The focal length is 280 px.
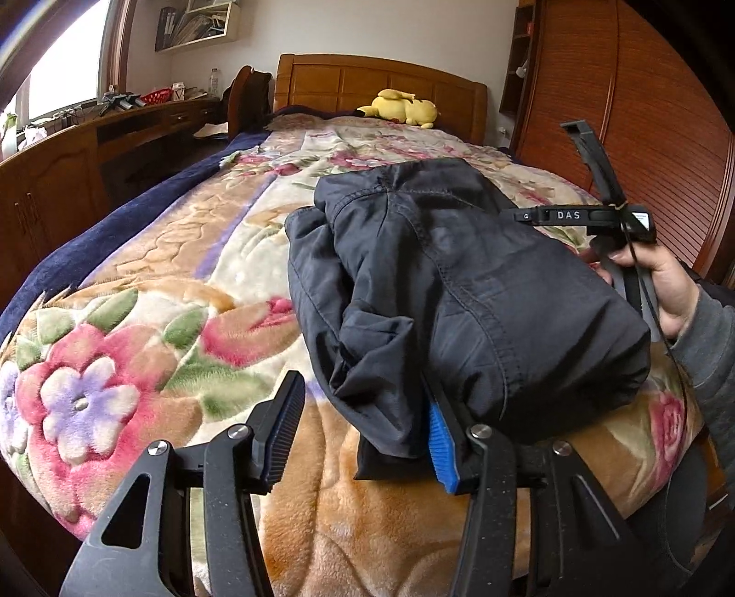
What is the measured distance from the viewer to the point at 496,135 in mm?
1626

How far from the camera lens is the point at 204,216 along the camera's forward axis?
35.2 centimetres

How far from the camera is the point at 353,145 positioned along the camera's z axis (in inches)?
35.07

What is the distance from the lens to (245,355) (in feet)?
0.587

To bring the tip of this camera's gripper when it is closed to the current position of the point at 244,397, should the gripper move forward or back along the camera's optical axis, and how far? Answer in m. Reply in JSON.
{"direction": "forward", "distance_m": 0.023}

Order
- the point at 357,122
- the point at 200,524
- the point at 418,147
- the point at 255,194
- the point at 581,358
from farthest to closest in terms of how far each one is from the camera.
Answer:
the point at 357,122, the point at 418,147, the point at 255,194, the point at 581,358, the point at 200,524

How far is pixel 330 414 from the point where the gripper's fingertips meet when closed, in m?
0.038

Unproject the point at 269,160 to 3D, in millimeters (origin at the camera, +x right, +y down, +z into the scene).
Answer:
(-233, -382, 638)

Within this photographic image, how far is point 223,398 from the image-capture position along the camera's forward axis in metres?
0.151

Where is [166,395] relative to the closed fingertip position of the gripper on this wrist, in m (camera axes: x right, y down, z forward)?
(-0.121, 0.020, 0.012)

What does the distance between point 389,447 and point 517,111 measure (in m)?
2.142

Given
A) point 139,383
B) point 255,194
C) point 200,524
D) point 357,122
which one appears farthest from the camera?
point 357,122

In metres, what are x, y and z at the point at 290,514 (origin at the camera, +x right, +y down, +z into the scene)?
(-0.033, 0.097, 0.106)

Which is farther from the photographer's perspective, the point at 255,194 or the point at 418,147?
the point at 418,147

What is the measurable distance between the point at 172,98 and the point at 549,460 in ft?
6.265

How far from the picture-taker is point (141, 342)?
0.169 m

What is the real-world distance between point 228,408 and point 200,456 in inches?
3.42

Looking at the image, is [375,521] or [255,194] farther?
[255,194]

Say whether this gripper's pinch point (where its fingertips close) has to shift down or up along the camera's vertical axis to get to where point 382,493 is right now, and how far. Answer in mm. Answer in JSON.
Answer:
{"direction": "down", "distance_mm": 58}

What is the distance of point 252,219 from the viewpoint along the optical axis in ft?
1.146

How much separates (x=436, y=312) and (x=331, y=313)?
5.0 centimetres

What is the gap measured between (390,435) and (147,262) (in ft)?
1.014

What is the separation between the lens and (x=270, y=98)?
1376mm

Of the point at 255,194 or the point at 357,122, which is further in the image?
the point at 357,122

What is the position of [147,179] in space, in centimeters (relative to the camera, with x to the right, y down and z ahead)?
(-88.1, -53.4, 84.2)

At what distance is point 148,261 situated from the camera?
255 millimetres

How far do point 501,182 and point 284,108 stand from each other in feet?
4.133
